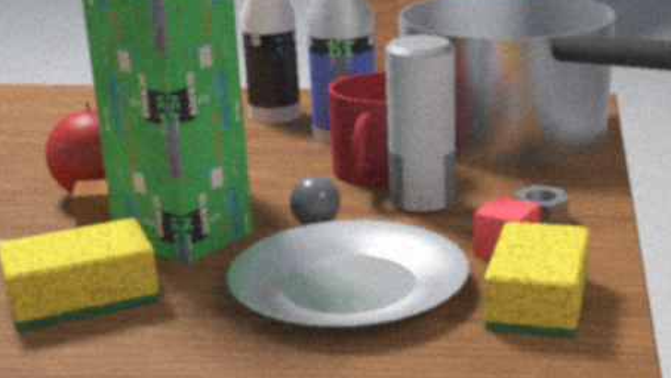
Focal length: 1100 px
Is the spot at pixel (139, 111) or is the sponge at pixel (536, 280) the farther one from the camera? The spot at pixel (139, 111).
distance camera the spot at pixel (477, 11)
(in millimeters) 1102 mm.
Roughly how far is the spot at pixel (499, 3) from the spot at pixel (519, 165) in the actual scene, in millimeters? 219 mm.
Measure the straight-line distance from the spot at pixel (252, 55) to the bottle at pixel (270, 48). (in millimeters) 21 mm.
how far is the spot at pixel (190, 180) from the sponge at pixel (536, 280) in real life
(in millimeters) 264 mm.
